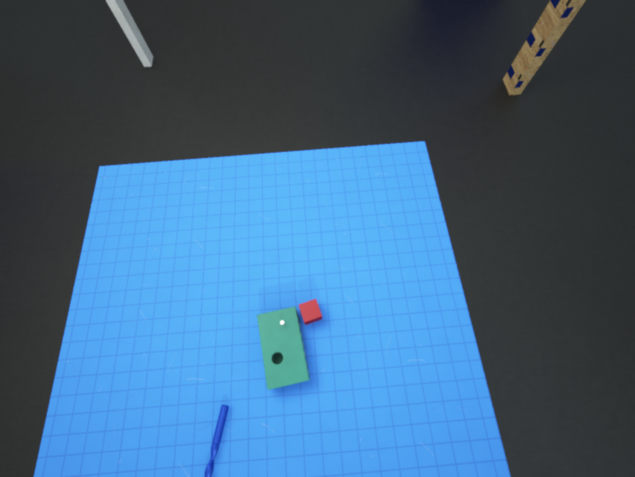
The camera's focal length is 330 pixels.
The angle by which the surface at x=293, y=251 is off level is 0 deg.
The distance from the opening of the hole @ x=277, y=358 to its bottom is 1.8 cm.
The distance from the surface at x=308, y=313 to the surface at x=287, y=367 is 6.5 cm.
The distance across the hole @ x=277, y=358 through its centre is 1.3 cm.
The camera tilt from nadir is 23 deg.
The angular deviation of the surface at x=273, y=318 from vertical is 90 deg.
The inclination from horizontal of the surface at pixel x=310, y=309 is 0 deg.
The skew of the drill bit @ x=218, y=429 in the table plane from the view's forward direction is 12 deg.
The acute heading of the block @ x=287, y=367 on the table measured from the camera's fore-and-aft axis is 10 deg.
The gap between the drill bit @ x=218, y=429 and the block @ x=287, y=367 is 4.9 cm.
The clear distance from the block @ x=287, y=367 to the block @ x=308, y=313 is 0.4 cm.
